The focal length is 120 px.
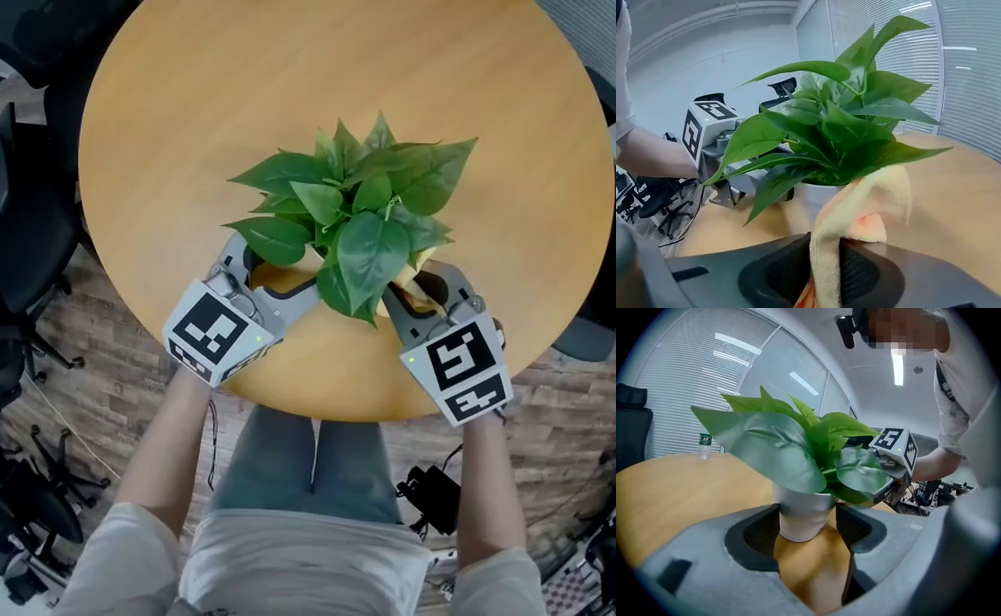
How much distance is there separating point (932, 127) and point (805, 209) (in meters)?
0.89

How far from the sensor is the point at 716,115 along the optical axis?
15.9cm

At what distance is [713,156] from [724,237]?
0.14m

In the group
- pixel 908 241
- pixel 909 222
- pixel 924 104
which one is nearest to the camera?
pixel 908 241

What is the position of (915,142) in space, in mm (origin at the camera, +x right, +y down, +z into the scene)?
(418, -59, 387)

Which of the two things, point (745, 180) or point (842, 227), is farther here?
point (745, 180)

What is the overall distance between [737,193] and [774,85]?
139.8cm

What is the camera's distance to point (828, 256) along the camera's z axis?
7.6 cm

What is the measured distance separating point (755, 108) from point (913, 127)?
7.938 ft

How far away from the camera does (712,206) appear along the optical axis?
0.772 feet

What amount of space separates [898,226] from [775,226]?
18.3cm

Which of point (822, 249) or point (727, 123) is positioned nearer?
point (822, 249)

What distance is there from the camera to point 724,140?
14.7 centimetres

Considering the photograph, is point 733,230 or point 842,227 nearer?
point 842,227

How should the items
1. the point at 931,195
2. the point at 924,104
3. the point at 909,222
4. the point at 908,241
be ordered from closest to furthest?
the point at 908,241 → the point at 909,222 → the point at 931,195 → the point at 924,104

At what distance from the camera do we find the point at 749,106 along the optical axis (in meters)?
2.23

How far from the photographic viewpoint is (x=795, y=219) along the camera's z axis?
0.18 meters

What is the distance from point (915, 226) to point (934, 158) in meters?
0.29

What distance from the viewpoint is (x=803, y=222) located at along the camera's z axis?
17.1 cm

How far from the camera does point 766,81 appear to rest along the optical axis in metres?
2.15

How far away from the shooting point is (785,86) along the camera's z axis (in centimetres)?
125.8

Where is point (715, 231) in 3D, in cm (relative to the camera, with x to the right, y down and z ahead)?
(-17.0, 13.0, 17.1)

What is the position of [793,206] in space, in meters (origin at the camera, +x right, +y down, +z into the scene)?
(-0.029, 0.092, 0.206)
